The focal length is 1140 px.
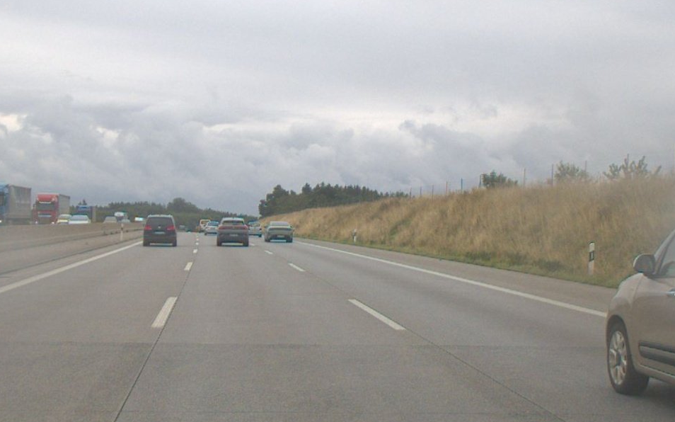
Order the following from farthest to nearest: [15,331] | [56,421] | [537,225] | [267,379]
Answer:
[537,225] → [15,331] → [267,379] → [56,421]

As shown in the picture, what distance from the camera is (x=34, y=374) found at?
36.2 ft

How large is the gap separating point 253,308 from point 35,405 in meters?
10.2

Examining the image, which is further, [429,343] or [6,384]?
[429,343]

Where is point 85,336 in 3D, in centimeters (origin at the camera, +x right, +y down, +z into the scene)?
(-322, 154, 1446)

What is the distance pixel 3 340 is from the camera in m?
13.9

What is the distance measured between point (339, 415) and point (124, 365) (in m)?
3.65

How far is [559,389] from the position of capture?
34.8 feet

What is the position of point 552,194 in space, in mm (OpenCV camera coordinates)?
(10796, -791, 58290)

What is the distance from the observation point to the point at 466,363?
40.9 ft

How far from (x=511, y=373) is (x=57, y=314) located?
27.8 ft

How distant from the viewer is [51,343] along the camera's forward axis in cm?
1378

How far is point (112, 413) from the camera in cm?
892

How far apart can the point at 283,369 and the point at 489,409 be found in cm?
285

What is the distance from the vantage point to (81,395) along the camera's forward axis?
966cm

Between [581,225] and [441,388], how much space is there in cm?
3876

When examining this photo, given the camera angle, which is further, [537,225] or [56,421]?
[537,225]

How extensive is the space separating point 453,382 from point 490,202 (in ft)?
191

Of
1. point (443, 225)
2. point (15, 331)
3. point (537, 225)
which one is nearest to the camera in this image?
point (15, 331)

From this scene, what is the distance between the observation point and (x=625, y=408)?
31.4ft

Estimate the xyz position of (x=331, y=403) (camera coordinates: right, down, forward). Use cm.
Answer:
(-5, 156, 976)

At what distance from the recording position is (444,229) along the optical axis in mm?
70472

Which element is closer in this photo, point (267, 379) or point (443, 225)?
point (267, 379)
